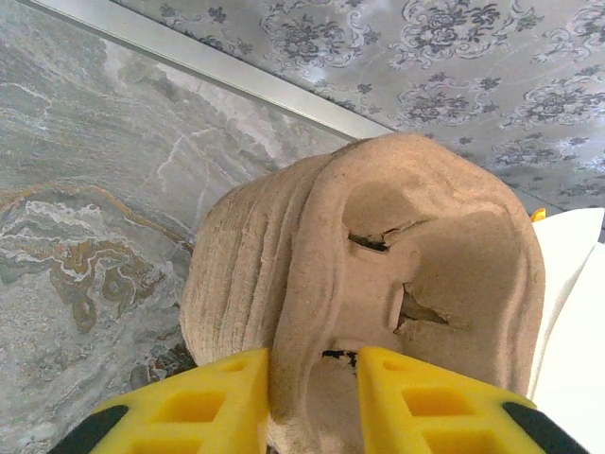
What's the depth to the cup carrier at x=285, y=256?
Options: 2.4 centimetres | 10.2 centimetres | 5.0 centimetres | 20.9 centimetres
10.2 centimetres
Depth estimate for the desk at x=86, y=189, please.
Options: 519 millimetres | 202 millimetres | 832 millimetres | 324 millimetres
202 millimetres
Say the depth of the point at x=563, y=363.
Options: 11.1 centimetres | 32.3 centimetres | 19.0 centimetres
32.3 centimetres
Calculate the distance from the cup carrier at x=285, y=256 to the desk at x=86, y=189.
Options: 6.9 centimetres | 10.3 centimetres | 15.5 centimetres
15.5 centimetres
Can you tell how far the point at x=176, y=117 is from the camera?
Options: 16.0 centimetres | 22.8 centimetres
22.8 centimetres
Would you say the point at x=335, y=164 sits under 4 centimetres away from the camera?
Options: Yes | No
No
